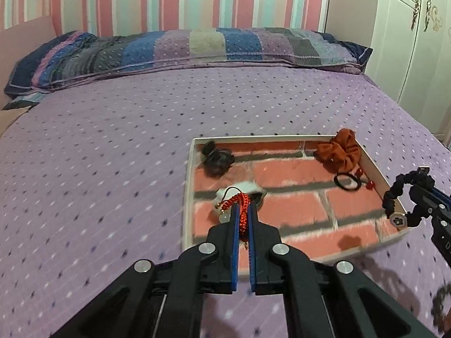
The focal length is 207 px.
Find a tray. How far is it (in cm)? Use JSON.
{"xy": [187, 186], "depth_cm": 27.8}
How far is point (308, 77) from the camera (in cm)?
77.6
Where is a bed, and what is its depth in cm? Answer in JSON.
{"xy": [93, 163], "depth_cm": 33.5}
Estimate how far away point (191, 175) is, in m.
0.303
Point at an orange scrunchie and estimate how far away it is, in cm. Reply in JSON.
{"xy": [338, 149], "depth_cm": 33.8}
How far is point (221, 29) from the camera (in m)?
1.053
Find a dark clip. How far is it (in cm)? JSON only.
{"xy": [216, 158], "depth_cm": 32.4}
